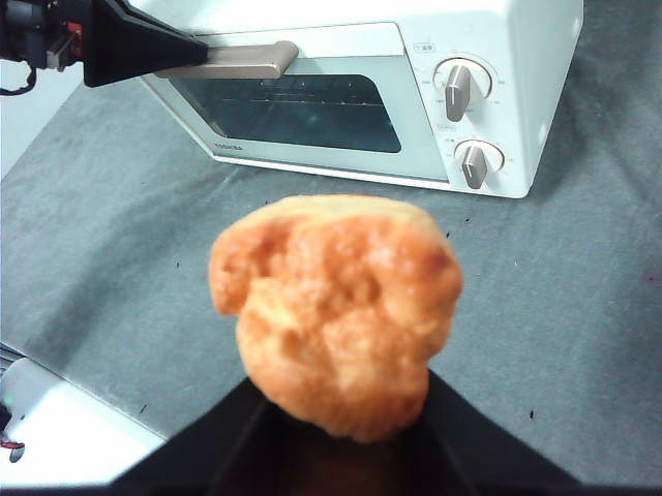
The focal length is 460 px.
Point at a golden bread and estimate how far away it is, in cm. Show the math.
Pixel: (336, 311)
Edge pixels: (210, 276), (446, 340)
Size in pixels = √((446 - 210)² + (340 - 276)²) = 245 px
Actual size ≈ 4.5 cm
Distance = focal length × actual size / size in pixels = 460 × 4.5 / 245 = 8.4 cm
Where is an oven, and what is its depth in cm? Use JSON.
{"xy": [341, 93], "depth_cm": 36.0}
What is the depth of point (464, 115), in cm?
31.6
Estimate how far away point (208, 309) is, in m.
0.479
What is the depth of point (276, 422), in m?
0.097
